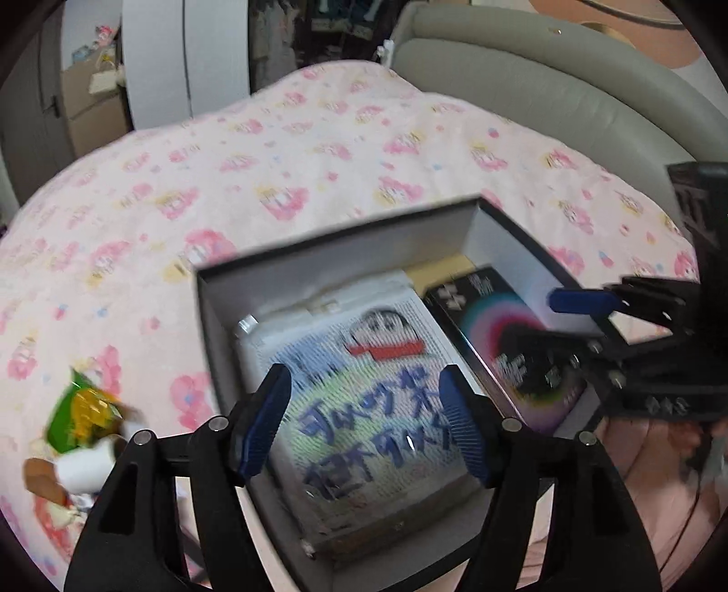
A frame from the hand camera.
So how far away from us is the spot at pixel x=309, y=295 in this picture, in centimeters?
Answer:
25.8 cm
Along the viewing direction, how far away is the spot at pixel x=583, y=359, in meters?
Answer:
0.103 m
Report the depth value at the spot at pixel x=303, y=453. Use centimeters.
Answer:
17.0 cm
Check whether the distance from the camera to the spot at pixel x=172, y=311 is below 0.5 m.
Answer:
yes
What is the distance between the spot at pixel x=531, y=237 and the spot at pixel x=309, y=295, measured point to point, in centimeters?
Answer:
22.6 cm
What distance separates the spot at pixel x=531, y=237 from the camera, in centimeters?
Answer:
23.7 cm
